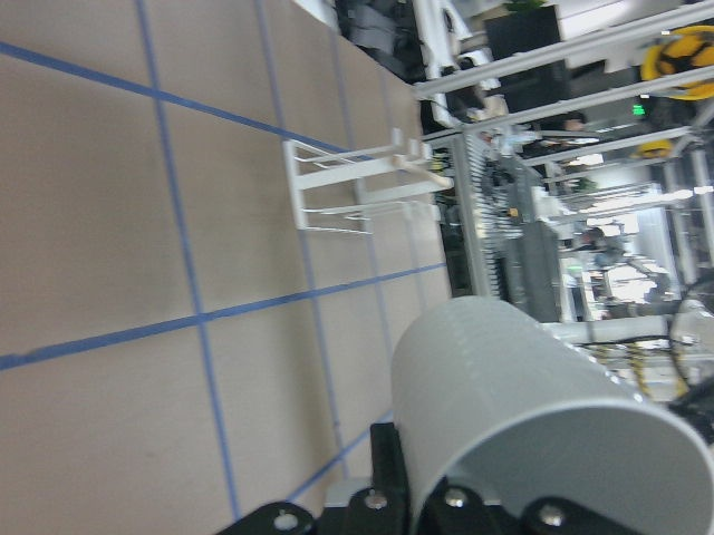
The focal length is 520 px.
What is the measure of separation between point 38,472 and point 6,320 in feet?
0.377

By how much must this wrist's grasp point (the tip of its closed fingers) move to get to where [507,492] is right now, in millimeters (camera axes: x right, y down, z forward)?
(38, 19, 18)

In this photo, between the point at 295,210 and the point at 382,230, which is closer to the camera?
the point at 295,210

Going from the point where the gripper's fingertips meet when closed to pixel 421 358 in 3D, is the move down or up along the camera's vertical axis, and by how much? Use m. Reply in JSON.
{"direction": "up", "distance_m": 0.030}

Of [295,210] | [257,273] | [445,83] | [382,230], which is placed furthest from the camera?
[445,83]

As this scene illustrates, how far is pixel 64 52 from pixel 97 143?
80 millimetres

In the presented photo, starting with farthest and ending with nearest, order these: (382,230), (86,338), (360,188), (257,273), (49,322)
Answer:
(382,230) > (360,188) > (257,273) > (86,338) > (49,322)

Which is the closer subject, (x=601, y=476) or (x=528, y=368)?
(x=528, y=368)

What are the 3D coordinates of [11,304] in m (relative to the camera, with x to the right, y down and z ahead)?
(-0.257, 0.026, 0.381)

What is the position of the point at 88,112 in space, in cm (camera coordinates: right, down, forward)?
(-24.3, -14.2, 46.3)

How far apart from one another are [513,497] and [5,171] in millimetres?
414

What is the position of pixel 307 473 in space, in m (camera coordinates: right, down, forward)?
(-0.071, 0.272, 0.692)

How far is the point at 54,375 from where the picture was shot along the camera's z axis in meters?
0.402

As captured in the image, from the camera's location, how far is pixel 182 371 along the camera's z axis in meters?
0.521

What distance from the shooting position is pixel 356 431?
2.718ft

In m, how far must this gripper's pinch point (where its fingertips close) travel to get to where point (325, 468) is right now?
0.617

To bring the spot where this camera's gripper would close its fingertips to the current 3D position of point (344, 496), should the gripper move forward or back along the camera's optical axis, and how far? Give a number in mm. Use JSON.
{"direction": "back", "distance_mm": 37}

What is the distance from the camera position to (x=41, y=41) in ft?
1.415

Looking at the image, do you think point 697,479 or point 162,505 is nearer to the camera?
point 697,479

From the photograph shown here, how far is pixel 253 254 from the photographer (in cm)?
65.3

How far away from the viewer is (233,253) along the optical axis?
617 mm

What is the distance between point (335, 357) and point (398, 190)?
31.9 centimetres

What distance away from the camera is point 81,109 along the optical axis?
1.500ft

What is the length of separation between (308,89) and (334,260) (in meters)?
0.280

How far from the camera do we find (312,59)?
2.865ft

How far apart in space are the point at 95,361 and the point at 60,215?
12.5cm

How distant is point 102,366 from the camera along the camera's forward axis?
0.441 m
